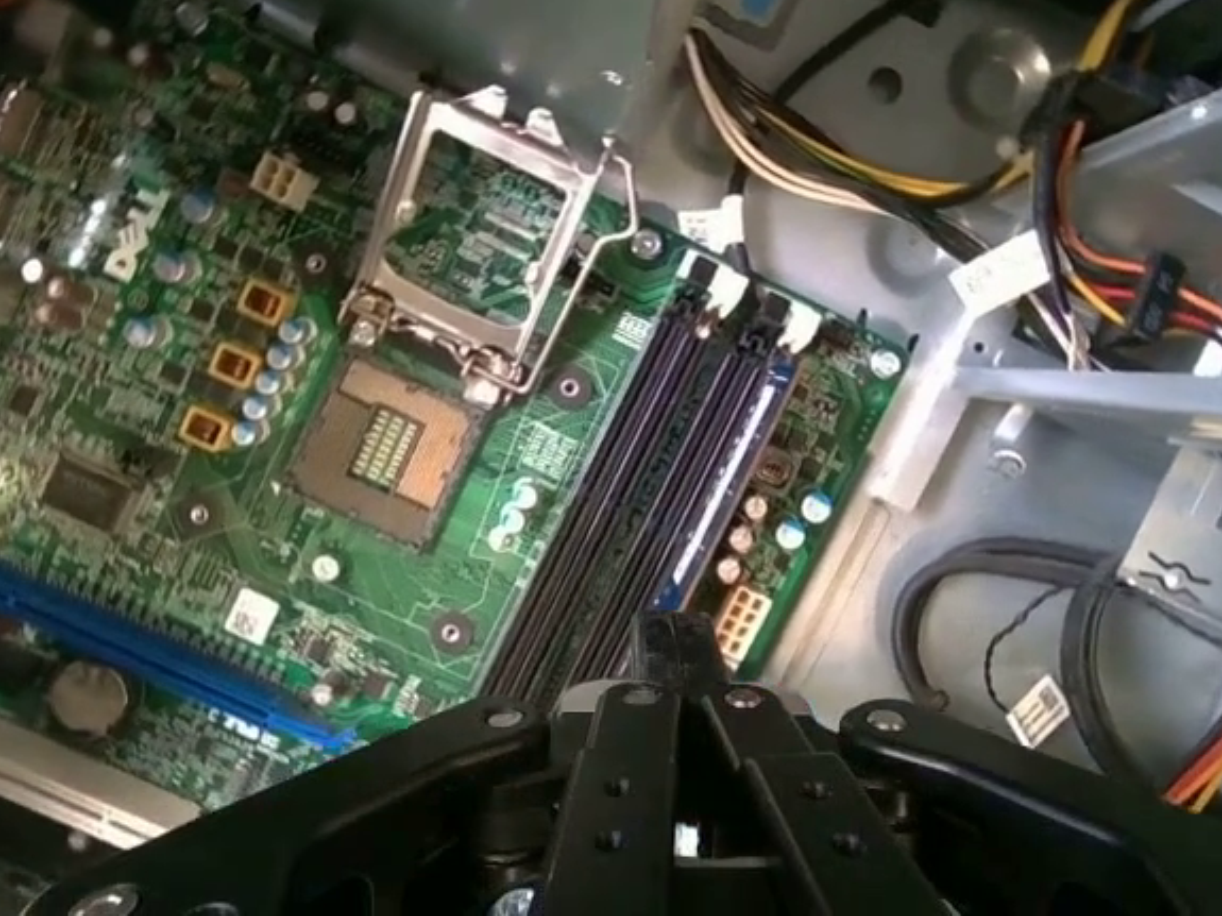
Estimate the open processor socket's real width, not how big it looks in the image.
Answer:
Probably around 40 mm.
